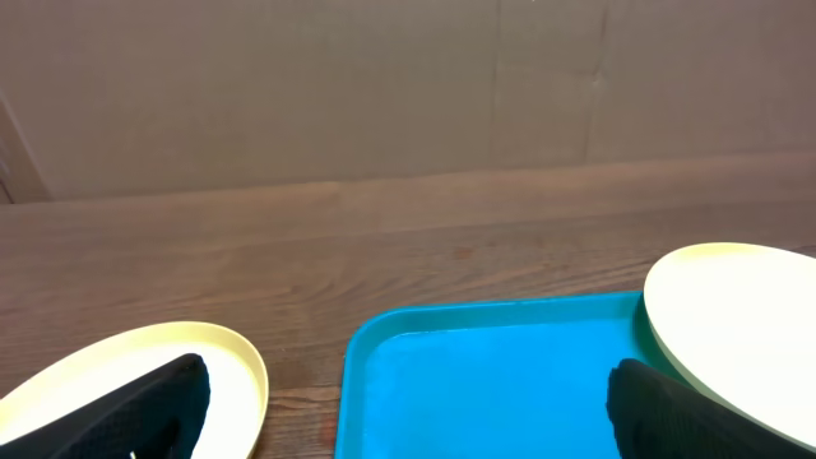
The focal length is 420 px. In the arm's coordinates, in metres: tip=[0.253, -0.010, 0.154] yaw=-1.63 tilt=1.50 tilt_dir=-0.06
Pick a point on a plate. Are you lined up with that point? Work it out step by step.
Plate: pixel (125, 356)
Where the gripper would land if lowered straight down: below the picture
Offset right in the picture: about -0.215 m
Offset up in the picture: about 0.151 m
Picture right, in the arm's axes = (cos(yaw), sin(yaw)) = (cos(-1.63), sin(-1.63)) = (-0.059, -0.998)
Picture up, in the arm's axes = (-sin(yaw), cos(yaw)) = (0.998, -0.059)
Move = offset right * picture right + offset up * picture up = -0.215 * (-0.059, -0.998) + 0.151 * (0.998, -0.059) = (0.163, 0.206) m
Goal = tip + move = (0.253, -0.010) + (0.163, 0.206) = (0.416, 0.196) m
Length of the move = sqrt(0.163^2 + 0.206^2) = 0.263 m
Lined up (within 0.02 m)? 0.263 >= 0.02, so no
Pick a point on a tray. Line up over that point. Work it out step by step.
Tray: pixel (474, 378)
Where the gripper would land if lowered straight down: below the picture
Offset right in the picture: about 0.041 m
Offset up in the picture: about 0.135 m
Picture right, in the arm's axes = (cos(yaw), sin(yaw)) = (cos(-1.63), sin(-1.63)) = (-0.059, -0.998)
Picture up, in the arm's axes = (-sin(yaw), cos(yaw)) = (0.998, -0.059)
Move = offset right * picture right + offset up * picture up = 0.041 * (-0.059, -0.998) + 0.135 * (0.998, -0.059) = (0.132, -0.049) m
Goal = tip + move = (0.253, -0.010) + (0.132, -0.049) = (0.385, -0.059) m
Length of the move = sqrt(0.132^2 + (-0.049)^2) = 0.141 m
Already lined up (within 0.02 m)? 0.141 >= 0.02, so no
